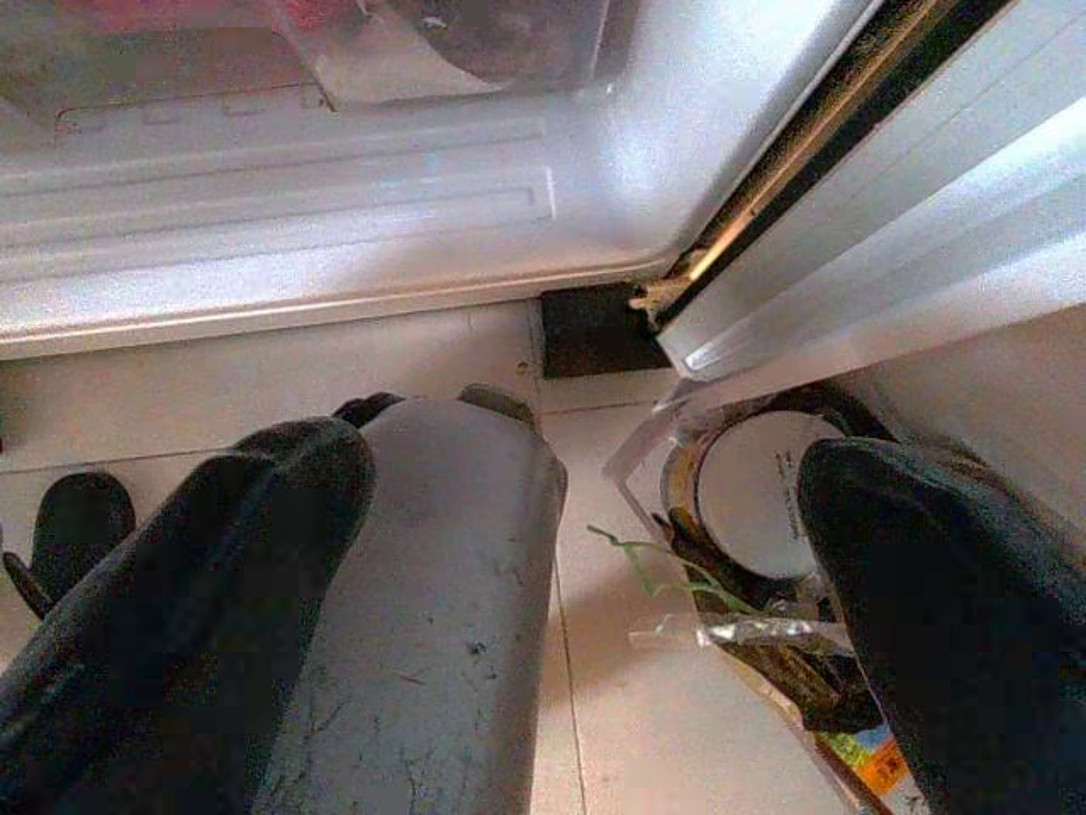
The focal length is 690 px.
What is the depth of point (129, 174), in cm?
41.7
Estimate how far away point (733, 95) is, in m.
0.31
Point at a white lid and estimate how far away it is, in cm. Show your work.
Location: (749, 476)
Edges: (747, 567), (779, 411)
Size in the image = sqrt((779 - 747)^2 + (567 - 411)^2) = 159 px
Real size: about 7.6 cm
Depth = focal length * real size / size in the image = 690 * 7.6 / 159 = 33.0 cm
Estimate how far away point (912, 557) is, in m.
0.08
